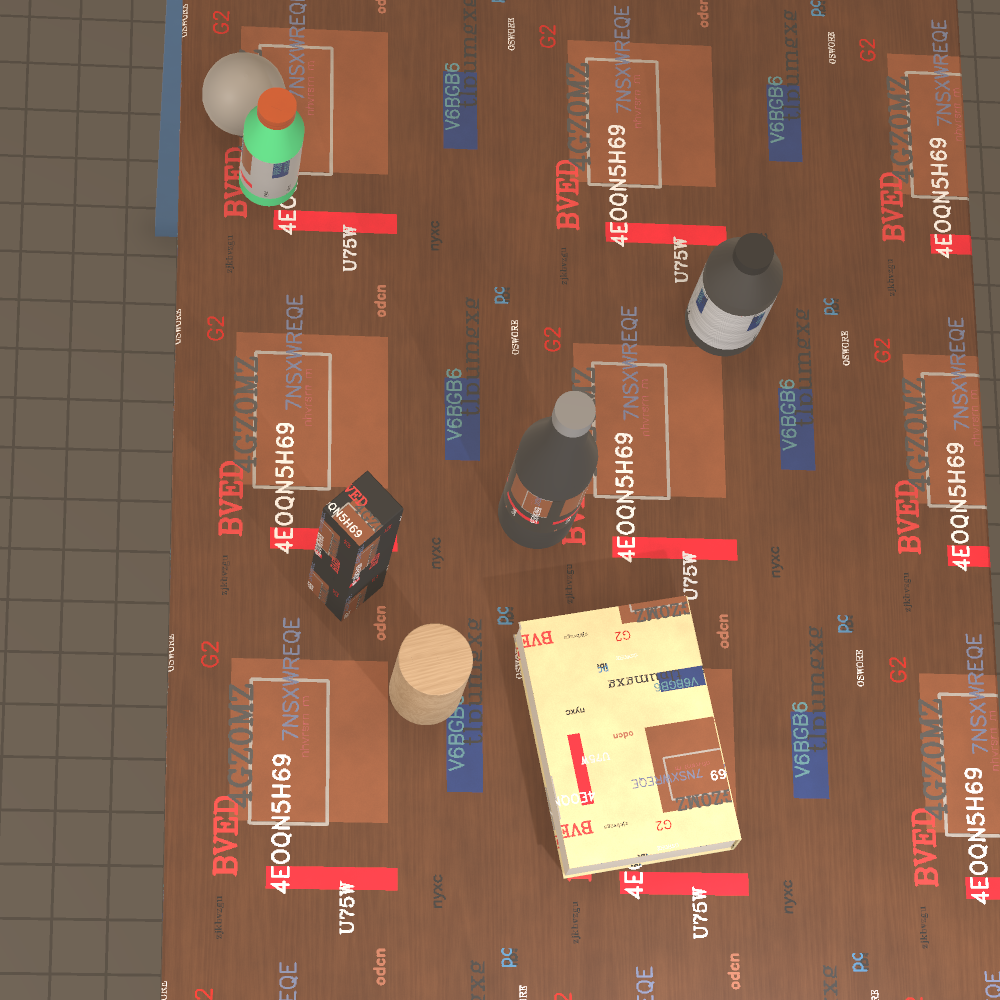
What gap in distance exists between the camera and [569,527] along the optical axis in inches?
107.02

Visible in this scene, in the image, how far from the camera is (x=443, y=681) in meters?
2.598

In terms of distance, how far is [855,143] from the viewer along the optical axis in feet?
9.442

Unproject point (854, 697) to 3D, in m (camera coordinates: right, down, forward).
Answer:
(0.276, 0.154, 2.721)

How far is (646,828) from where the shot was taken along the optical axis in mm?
2631

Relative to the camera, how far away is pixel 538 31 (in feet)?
9.443

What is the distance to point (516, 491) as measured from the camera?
8.687 feet

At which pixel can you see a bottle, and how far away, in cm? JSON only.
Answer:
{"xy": [734, 295], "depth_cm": 270.1}

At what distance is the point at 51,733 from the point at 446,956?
2.972 feet

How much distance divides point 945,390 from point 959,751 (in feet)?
0.987

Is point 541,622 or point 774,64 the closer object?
point 541,622

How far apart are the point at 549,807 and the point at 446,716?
10.5cm

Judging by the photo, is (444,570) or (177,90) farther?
(177,90)

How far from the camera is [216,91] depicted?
108.89 inches

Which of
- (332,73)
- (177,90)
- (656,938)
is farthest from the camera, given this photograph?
(177,90)

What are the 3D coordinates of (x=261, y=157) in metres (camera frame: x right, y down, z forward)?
(-0.186, -0.267, 2.716)

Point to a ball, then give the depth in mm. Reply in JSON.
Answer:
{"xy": [237, 88], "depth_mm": 2759}

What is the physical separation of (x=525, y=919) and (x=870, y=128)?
731 mm

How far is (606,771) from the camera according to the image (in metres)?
2.642
